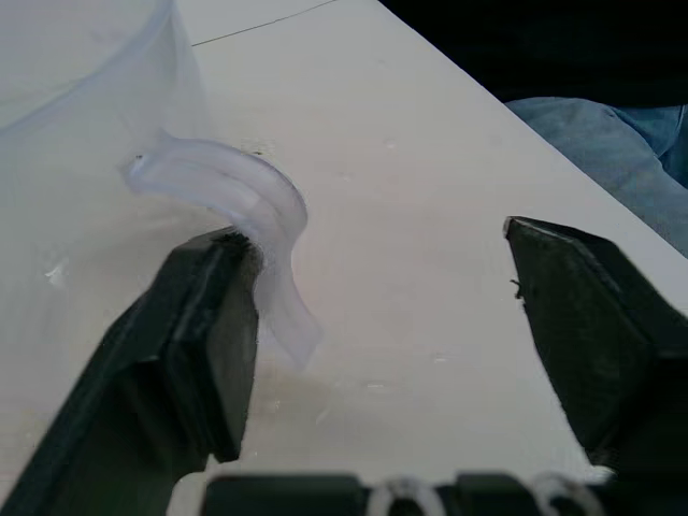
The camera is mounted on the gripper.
[request] please estimate depth for point column 373, row 354
a) 16 centimeters
b) 10 centimeters
[reply] a
[request] how far behind point column 578, row 201, depth-wise, is point column 505, row 114?
a) 11 centimeters
b) 8 centimeters
c) 4 centimeters
d) 5 centimeters
[reply] c
[request] Which one is more in the foreground, point column 526, row 271 or point column 212, row 444?
a) point column 526, row 271
b) point column 212, row 444
[reply] b
[request] Tell me which of point column 376, row 352 and point column 633, row 292 sits nearer to the lens.
a) point column 376, row 352
b) point column 633, row 292
[reply] b
[request] how far point column 505, row 114 from point column 376, row 352
a) 59 centimeters
b) 17 centimeters
c) 39 centimeters
d) 26 centimeters
[reply] b
